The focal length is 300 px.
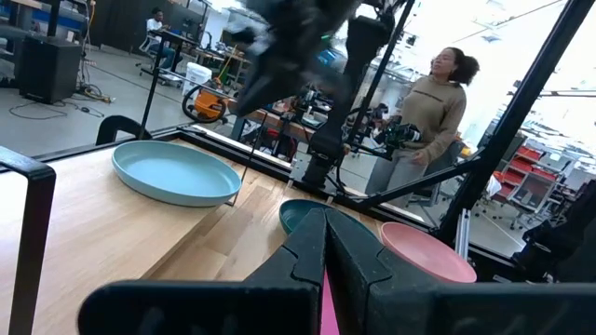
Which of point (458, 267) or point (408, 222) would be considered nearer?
point (458, 267)

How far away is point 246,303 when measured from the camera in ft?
0.113

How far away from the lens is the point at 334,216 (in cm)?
9.6

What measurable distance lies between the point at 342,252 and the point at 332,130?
2.138 ft

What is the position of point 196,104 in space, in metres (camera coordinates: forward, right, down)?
(4.713, -1.617, -1.025)

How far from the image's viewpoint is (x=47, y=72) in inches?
117.36

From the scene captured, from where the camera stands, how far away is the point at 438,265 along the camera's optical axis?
2.045ft

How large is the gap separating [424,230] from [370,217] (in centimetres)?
15.7

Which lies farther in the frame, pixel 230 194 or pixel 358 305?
pixel 230 194

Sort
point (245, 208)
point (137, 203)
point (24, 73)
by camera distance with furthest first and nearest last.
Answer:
point (24, 73), point (245, 208), point (137, 203)

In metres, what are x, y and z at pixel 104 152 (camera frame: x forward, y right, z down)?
(0.480, -0.313, -0.029)

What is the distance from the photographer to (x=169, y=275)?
34.8cm

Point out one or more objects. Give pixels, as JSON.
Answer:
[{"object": "person", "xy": [438, 102]}]

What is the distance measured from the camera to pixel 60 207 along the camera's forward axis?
13.11 inches

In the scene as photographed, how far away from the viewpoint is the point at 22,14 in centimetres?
311.4

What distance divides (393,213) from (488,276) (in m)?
0.292

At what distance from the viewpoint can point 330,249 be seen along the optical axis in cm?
8.7

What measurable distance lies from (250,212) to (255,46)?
30.5 cm
